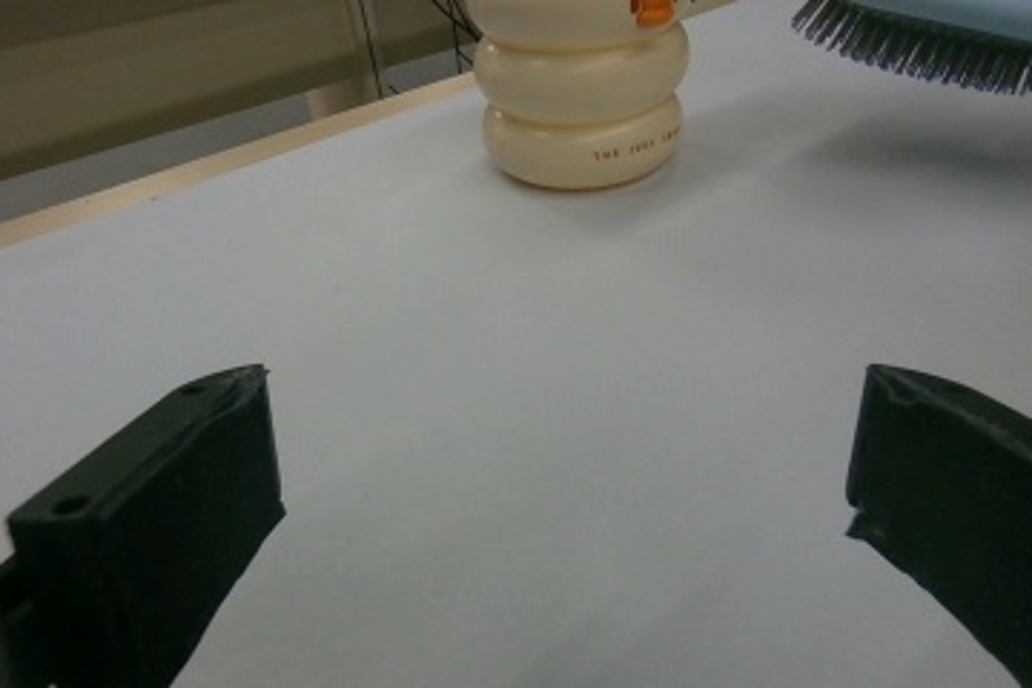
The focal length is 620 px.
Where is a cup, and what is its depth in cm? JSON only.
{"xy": [586, 98], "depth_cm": 28.0}
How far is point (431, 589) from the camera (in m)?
0.159
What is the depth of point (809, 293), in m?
0.241
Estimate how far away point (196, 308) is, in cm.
26.3
